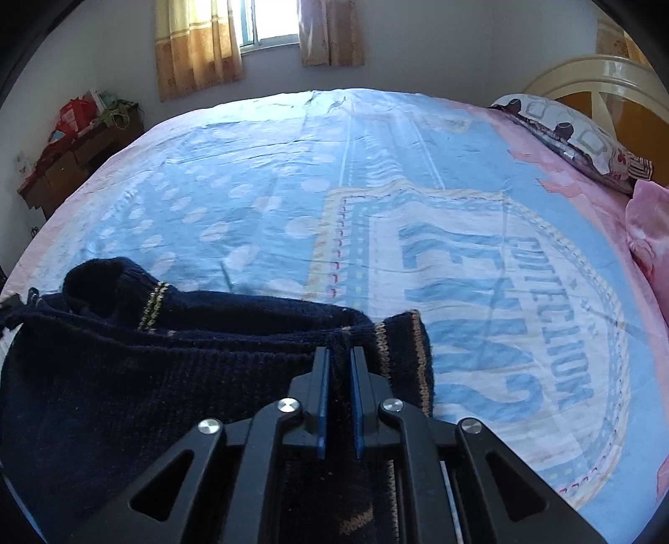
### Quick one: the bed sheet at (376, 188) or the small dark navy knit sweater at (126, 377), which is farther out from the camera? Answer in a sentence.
Of the small dark navy knit sweater at (126, 377) and the bed sheet at (376, 188), the one sitting further away is the bed sheet.

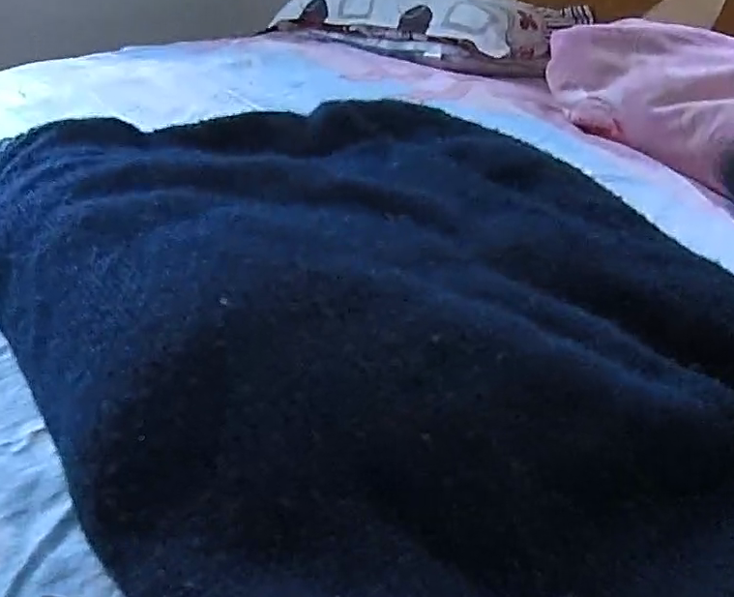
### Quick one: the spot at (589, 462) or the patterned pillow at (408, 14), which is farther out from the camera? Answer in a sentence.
Of the patterned pillow at (408, 14) and the spot at (589, 462), the one sitting further away is the patterned pillow at (408, 14).

